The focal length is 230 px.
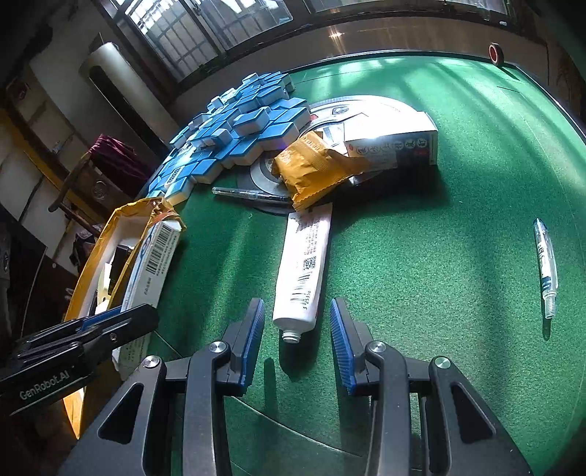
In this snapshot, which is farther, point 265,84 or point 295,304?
point 265,84

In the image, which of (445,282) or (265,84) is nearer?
(445,282)

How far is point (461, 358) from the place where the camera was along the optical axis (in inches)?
3.35

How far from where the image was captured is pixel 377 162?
16.5 centimetres

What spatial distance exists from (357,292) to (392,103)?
249 mm

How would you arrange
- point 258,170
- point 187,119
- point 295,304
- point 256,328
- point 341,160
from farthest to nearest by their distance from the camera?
1. point 187,119
2. point 258,170
3. point 341,160
4. point 295,304
5. point 256,328

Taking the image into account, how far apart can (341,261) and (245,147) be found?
7.56 inches

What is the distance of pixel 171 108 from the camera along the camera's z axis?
1.41 m

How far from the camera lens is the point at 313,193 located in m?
0.16

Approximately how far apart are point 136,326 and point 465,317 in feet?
0.64

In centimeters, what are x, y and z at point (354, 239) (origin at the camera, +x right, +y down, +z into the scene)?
(4.2, -0.6, 15.2)

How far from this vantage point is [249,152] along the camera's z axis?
0.25 m

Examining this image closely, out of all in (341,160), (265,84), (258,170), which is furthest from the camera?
(265,84)

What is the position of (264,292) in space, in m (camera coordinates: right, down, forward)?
(-0.022, 0.031, 0.160)

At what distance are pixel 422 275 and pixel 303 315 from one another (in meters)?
0.07

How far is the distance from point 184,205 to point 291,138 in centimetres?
17.4

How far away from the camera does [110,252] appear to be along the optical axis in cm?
31.0

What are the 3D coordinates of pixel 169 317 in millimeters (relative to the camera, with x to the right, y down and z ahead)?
(-121, 67, 186)

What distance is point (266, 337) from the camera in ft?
0.46

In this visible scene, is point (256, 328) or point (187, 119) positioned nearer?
point (256, 328)

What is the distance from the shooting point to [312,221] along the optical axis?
16.6 cm

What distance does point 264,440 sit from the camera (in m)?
0.10

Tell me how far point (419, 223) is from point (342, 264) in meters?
0.06
